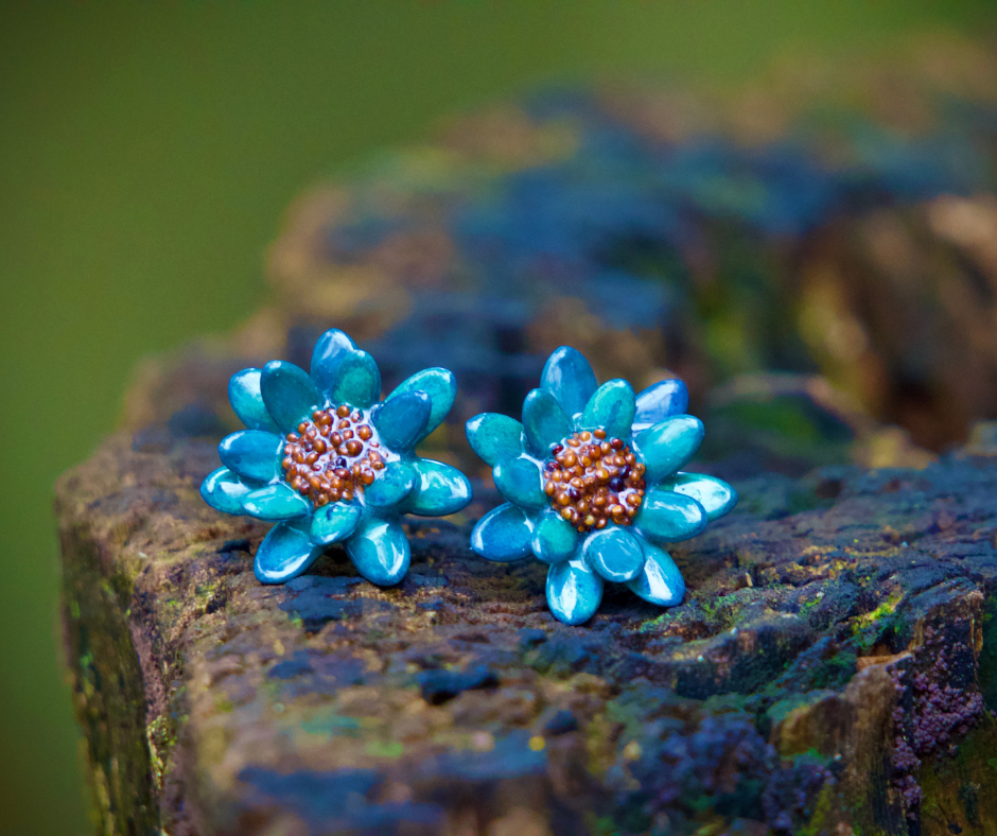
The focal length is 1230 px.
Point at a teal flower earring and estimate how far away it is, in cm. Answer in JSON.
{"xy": [596, 486], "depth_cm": 7.0}
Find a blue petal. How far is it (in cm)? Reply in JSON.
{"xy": [569, 379], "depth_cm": 7.2}
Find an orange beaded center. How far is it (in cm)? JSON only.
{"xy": [333, 455], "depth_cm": 7.1}
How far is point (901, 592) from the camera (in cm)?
7.0
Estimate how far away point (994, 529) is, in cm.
7.6
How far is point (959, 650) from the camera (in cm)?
6.9
